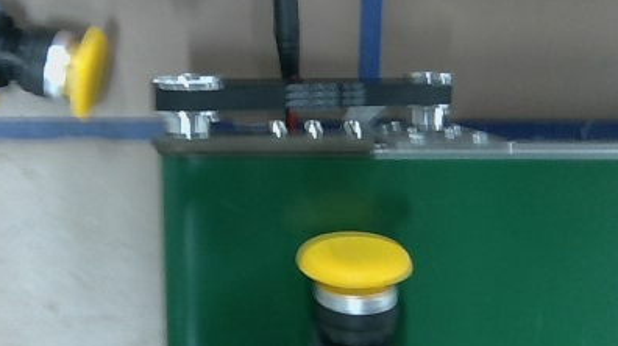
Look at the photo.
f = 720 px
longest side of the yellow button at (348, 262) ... 4 centimetres.
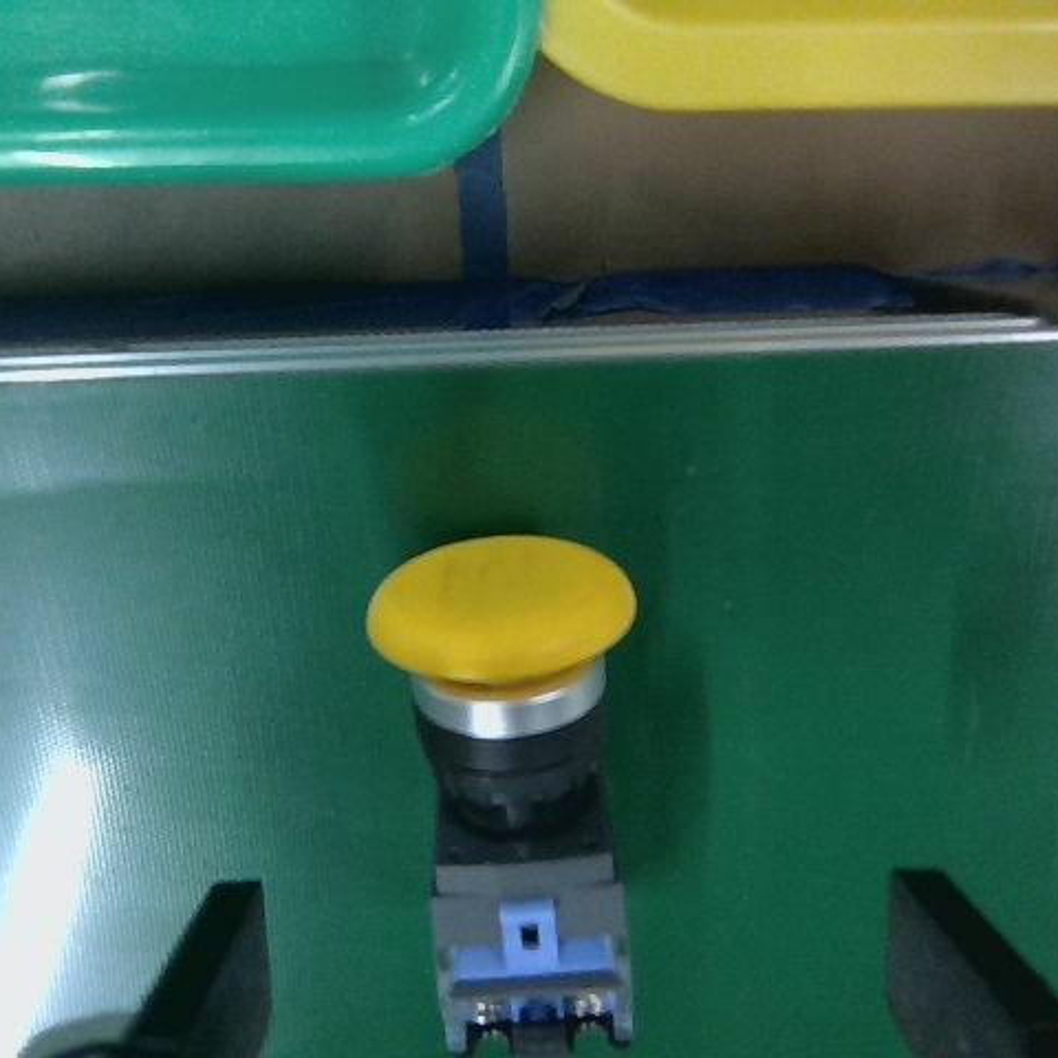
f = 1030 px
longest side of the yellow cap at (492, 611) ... 4 centimetres.
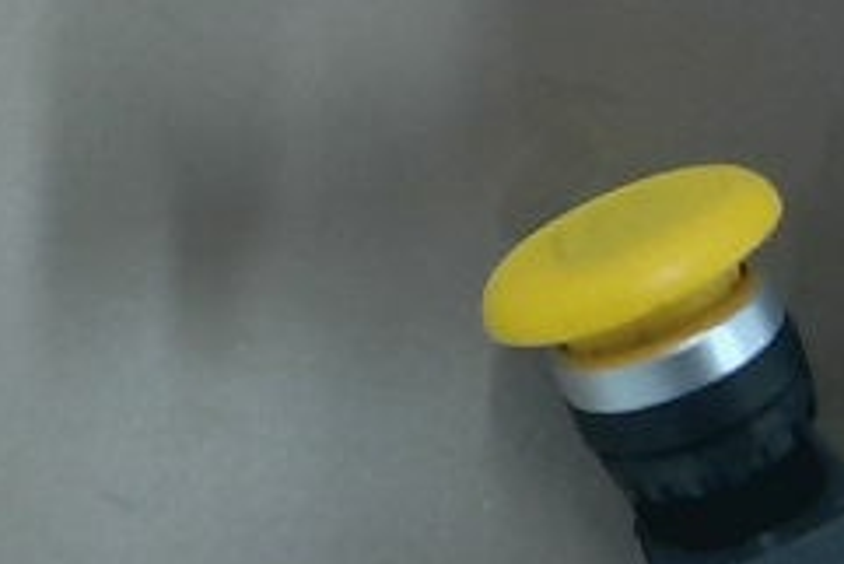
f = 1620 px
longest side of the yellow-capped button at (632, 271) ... 4 centimetres.
